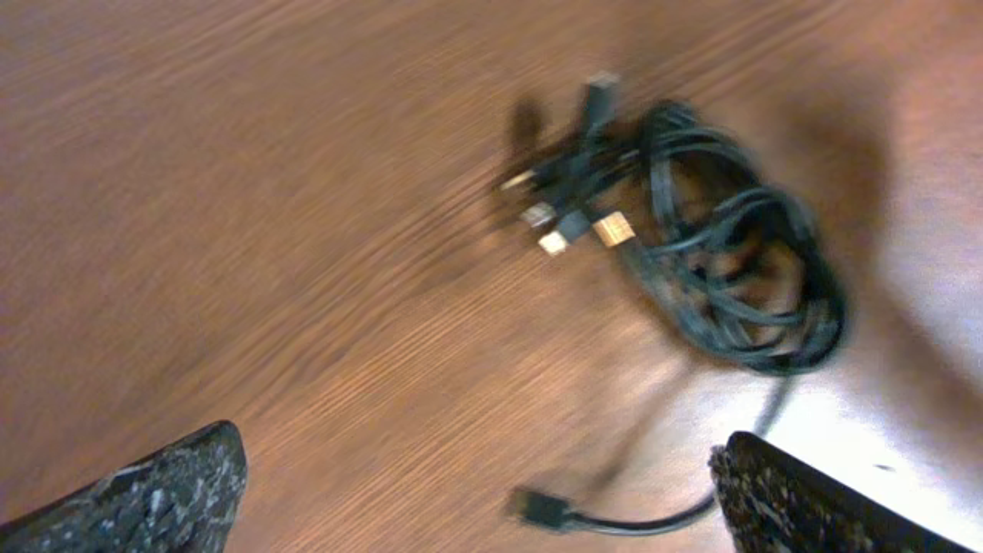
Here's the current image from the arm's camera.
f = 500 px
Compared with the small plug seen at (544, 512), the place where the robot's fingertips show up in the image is higher.
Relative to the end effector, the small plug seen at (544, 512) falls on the right.
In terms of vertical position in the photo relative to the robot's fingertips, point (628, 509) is further down.
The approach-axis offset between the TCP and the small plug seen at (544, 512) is 0.086m.
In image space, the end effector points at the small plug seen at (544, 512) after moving down.
